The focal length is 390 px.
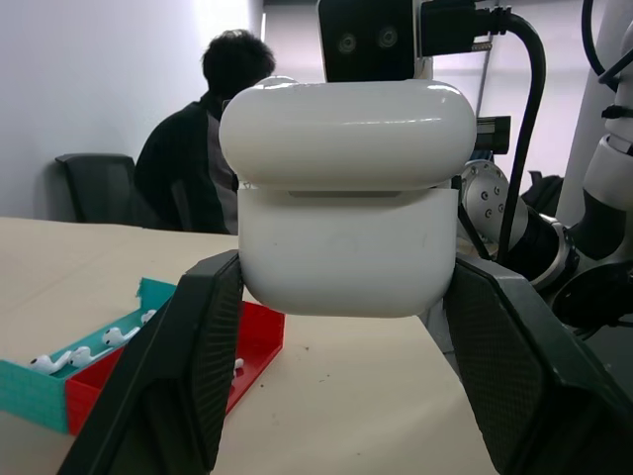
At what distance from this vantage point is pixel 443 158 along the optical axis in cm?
7.3

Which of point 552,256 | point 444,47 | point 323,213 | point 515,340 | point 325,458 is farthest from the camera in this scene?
point 552,256

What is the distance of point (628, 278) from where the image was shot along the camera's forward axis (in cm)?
28.5

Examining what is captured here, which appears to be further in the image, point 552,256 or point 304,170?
point 552,256

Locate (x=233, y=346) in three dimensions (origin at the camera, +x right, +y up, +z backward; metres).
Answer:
(-0.018, -0.023, -0.085)

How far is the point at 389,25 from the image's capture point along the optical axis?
151 mm

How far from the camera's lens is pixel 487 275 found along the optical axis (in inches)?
3.13

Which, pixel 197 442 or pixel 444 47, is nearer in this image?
pixel 197 442

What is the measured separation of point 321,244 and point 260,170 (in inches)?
0.81

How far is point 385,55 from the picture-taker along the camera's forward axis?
0.16 meters

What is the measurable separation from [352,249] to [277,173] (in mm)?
23

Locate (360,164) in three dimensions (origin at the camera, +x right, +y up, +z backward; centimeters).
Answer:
(0.9, 1.4, -7.4)

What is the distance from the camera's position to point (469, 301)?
3.28 inches

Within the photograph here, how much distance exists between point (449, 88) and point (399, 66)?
3.57 inches

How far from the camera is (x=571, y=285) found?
11.69 inches

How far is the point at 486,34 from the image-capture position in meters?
0.15

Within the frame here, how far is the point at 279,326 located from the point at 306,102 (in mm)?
285

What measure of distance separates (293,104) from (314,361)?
0.28m

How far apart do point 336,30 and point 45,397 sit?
0.25 metres

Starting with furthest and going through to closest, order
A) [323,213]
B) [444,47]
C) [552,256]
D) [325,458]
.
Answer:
1. [552,256]
2. [325,458]
3. [444,47]
4. [323,213]

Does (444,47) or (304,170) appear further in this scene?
(444,47)

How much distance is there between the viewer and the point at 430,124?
0.07 meters

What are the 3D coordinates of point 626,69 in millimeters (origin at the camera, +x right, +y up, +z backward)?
(215, 117, -265)
